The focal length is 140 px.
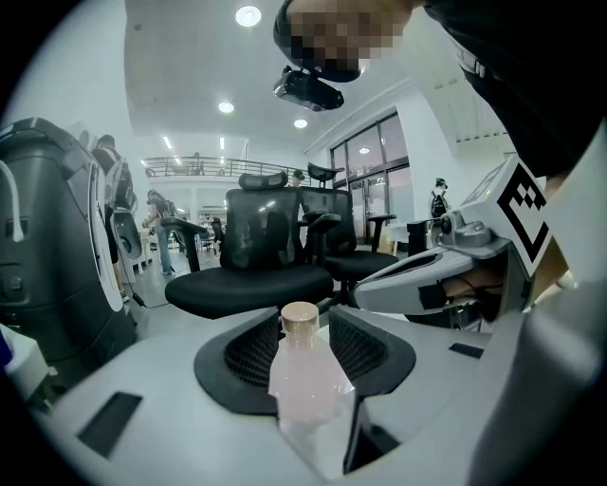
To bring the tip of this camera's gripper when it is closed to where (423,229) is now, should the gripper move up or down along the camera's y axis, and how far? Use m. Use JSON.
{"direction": "up", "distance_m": 0.079}

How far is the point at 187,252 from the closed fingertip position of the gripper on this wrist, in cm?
63.3

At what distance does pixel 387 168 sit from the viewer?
12.989ft

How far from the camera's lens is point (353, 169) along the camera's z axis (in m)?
5.173

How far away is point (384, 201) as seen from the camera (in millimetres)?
4305

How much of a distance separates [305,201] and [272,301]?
95.1 cm

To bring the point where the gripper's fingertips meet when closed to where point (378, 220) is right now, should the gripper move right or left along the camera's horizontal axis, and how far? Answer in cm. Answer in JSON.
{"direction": "right", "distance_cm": 54.3}

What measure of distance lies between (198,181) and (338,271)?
5.477 m

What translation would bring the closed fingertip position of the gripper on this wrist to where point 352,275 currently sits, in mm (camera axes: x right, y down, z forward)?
(234, 125, 606)

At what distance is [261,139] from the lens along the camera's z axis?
5.415 metres

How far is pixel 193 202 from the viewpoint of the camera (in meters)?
4.069

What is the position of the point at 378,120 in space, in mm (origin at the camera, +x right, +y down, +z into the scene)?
(2499, -4159, 3729)

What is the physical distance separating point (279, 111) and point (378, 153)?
12.842 ft

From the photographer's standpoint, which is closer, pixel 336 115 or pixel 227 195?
pixel 227 195

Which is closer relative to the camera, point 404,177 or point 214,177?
point 404,177

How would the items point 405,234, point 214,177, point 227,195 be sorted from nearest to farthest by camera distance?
point 227,195, point 405,234, point 214,177

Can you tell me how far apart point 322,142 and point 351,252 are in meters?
6.305

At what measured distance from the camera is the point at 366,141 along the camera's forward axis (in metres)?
4.440

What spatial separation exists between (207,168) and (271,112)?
3.234m

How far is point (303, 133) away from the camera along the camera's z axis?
5431 mm

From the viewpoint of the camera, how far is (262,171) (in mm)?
5537

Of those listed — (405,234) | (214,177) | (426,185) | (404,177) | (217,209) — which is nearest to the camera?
(405,234)

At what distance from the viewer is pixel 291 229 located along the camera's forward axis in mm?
875

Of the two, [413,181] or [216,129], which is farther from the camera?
[216,129]

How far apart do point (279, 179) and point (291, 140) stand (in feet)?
20.960

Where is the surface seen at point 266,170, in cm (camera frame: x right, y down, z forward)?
(-165.0, -303.3, 565.3)

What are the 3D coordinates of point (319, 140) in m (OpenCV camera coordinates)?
(0.571, -4.342, 5.391)
